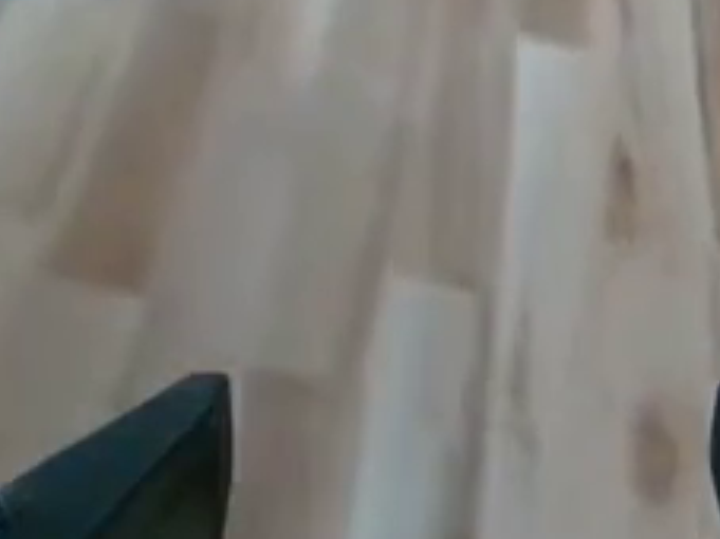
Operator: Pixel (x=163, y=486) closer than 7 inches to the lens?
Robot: Yes.
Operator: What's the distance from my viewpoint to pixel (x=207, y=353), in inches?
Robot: It's roughly 14.7 inches from the lens.
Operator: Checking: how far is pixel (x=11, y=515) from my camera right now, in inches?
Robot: Somewhere near 2.9 inches.
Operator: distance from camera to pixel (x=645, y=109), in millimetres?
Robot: That's 466 millimetres.
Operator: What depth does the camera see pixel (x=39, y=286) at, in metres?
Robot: It's about 0.378 metres away.
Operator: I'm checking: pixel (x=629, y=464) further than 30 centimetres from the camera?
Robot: Yes.
